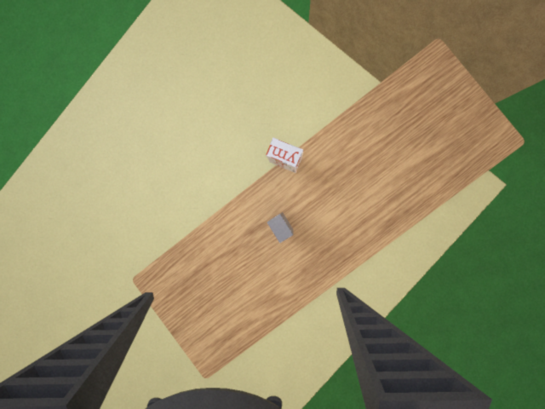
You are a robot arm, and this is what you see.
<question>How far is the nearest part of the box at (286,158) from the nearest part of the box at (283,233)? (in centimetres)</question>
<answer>6</answer>
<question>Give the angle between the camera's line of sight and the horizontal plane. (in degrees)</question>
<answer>86</answer>
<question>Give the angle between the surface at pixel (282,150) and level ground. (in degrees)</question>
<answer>0</answer>
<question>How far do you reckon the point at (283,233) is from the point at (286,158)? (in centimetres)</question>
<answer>10</answer>
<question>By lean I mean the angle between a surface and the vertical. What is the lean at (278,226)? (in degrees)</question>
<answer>90</answer>
